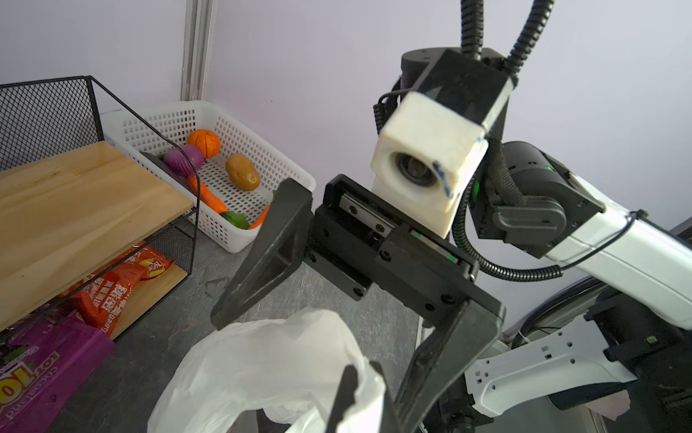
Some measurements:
### Where along the depth axis is the spot at (257, 284), counting from the camera in m? A rough figure will do.
0.16 metres

### How far does the camera sit from the spot at (53, 342) in m? A rough figure will do.
0.32 metres

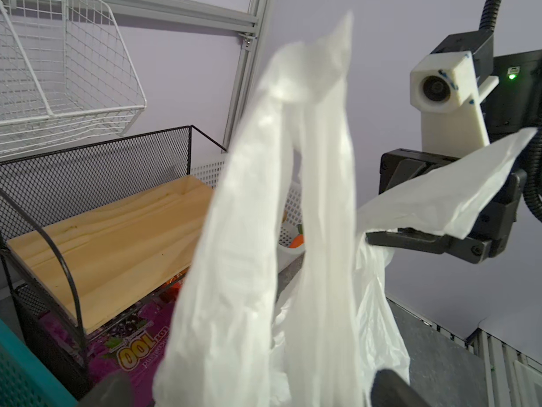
### Where along the depth axis is the spot at (365, 14), counting from the camera in m? A rough figure will do.
0.63 metres

### How far does the camera sit from the spot at (110, 258) in m? A rough figure will do.
0.32 metres

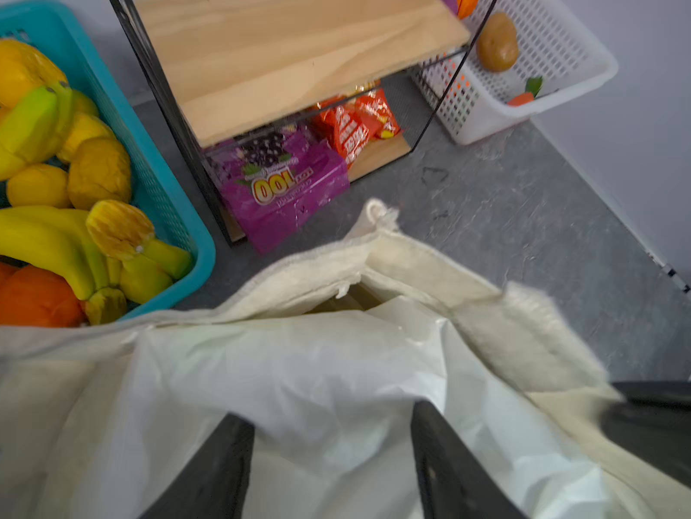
### Where along the depth axis is the spot at (399, 173), counting from the camera in m? A rough figure will do.
0.44 metres

### How far does the camera sit from the spot at (439, 437) in m? A rough figure will do.
0.08 metres

